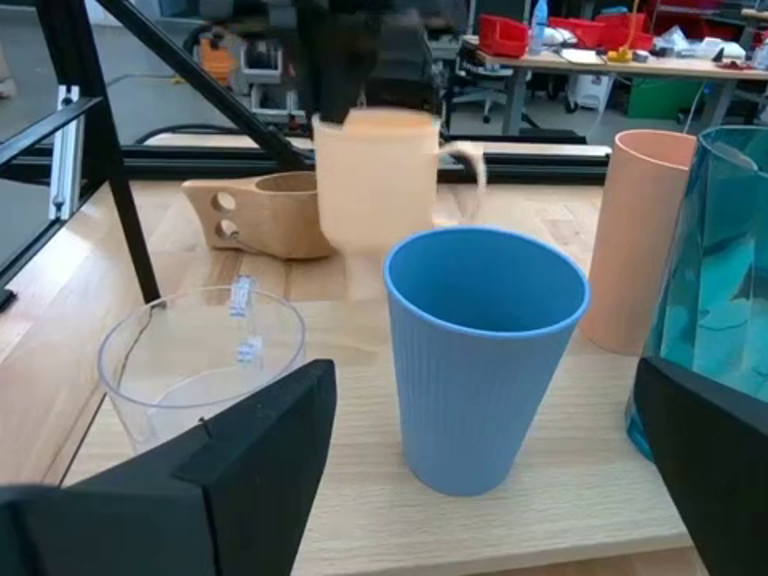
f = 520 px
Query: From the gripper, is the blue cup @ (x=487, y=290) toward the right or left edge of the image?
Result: right
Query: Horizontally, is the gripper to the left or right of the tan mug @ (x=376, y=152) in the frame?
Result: right
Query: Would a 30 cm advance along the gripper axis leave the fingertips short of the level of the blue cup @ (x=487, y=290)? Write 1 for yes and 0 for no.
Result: 0
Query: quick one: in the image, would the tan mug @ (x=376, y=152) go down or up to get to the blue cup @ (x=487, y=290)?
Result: down
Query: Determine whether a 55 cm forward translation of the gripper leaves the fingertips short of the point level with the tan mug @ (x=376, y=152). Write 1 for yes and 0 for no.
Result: 0
